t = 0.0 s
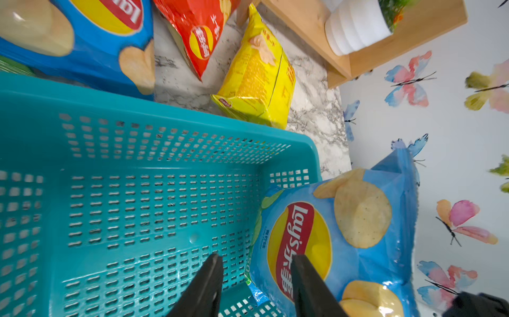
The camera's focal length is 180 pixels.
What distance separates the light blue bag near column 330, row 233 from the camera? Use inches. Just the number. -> 5.7
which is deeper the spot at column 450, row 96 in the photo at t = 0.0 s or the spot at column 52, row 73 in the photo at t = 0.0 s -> spot at column 450, row 96 in the photo at t = 0.0 s
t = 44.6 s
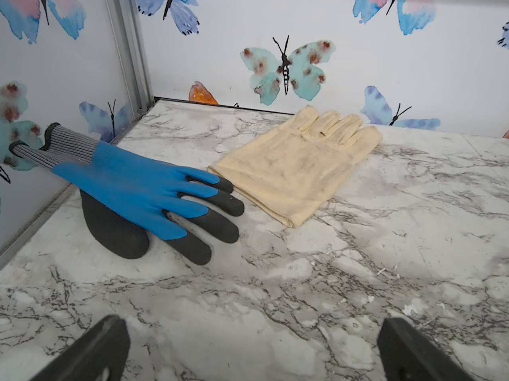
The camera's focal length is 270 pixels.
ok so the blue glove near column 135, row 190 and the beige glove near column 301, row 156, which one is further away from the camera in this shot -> beige glove
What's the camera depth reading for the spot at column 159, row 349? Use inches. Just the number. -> 7.5
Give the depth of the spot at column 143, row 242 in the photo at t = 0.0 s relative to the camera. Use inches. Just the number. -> 8.5
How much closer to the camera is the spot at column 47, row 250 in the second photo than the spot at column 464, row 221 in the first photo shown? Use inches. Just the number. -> 8.6
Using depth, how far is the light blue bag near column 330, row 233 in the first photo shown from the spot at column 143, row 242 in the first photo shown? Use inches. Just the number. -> 8.3
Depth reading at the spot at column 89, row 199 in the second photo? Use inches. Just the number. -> 10.2
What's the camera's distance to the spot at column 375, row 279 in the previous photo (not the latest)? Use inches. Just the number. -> 4.6
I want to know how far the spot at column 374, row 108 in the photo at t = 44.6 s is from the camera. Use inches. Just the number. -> 18.3
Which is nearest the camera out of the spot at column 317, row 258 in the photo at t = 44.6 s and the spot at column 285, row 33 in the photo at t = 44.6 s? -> spot at column 317, row 258 in the photo at t = 44.6 s
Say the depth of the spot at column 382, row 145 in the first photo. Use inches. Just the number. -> 23.6
